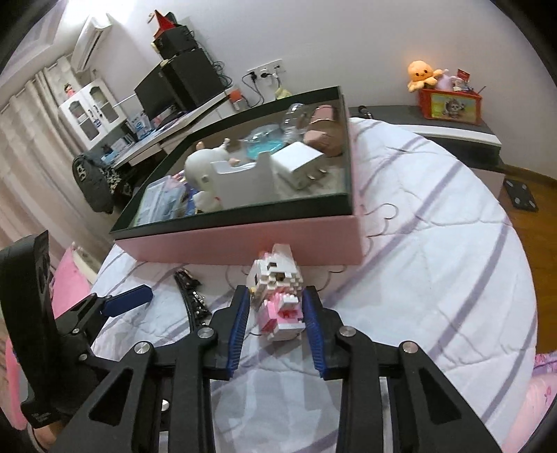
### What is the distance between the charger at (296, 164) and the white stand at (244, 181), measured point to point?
5.4 centimeters

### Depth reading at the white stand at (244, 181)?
16.6 centimeters

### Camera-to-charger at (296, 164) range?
18.8 centimeters

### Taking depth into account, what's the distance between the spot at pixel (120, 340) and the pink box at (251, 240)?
19.0 centimeters

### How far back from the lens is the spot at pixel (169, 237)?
16.5 centimeters

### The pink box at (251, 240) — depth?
14.0 centimeters

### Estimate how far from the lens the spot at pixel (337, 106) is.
24.3 centimeters

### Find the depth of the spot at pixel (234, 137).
32.5 centimeters

